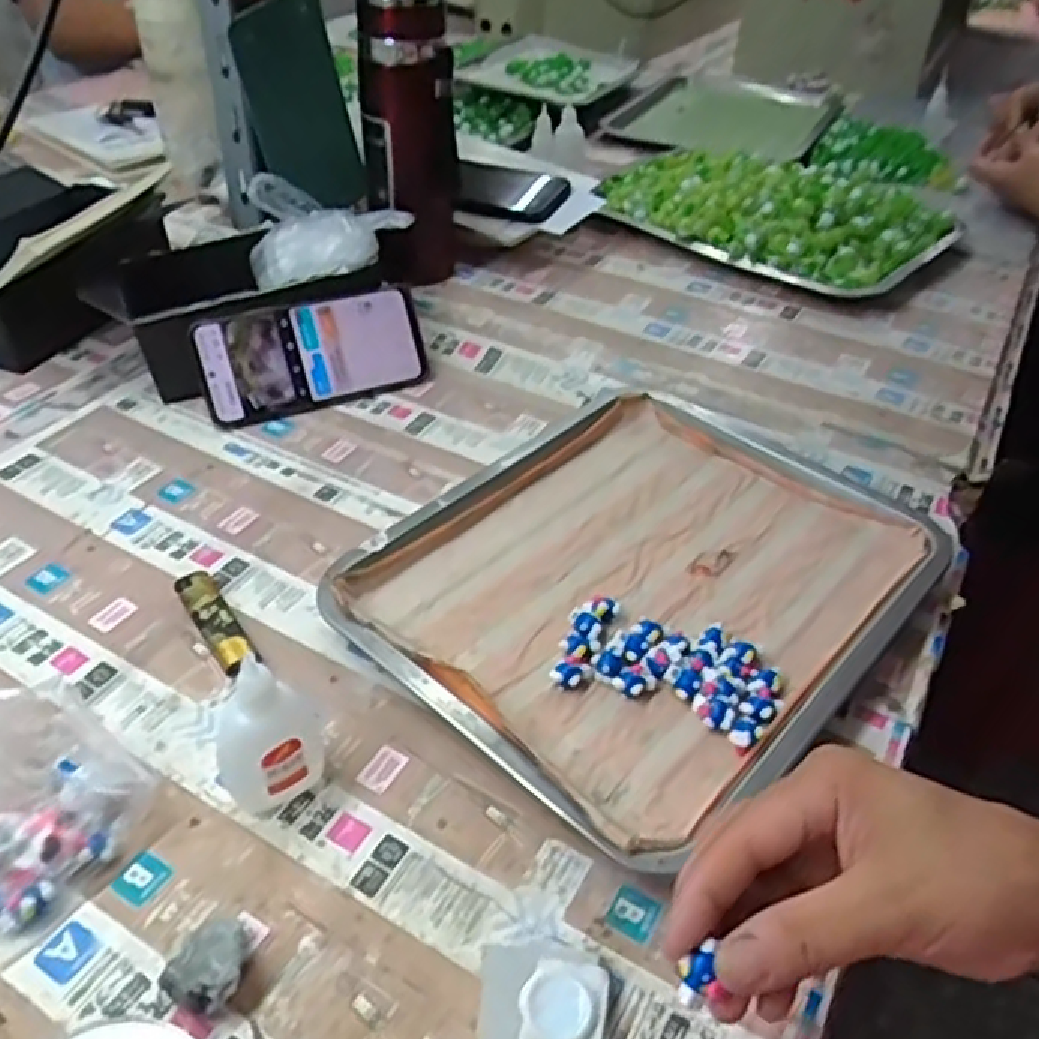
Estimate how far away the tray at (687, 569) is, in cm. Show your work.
Endpoints: (464, 480), (800, 760)
True span ≈ 25.7 cm
Span in pixels = √((800 − 464)² + (760 − 480)²) = 437 px
Focal length ≈ 900 px
Depth = focal length × true span ÷ span in pixels = 900 × 25.7 ÷ 437 = 52.9 cm
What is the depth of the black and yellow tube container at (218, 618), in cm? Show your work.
Endpoints: (181, 576), (238, 673)
True span ≈ 6.2 cm
Span in pixels = √((238 − 181)² + (673 − 576)²) = 113 px
Depth = focal length × true span ÷ span in pixels = 900 × 6.2 ÷ 113 = 49.4 cm
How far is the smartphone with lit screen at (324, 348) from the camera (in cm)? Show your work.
Endpoints: (201, 378), (419, 326)
True span ≈ 16.8 cm
Span in pixels = √((419 − 201)² + (378 − 326)²) = 224 px
Depth = focal length × true span ÷ span in pixels = 900 × 16.8 ÷ 224 = 67.5 cm
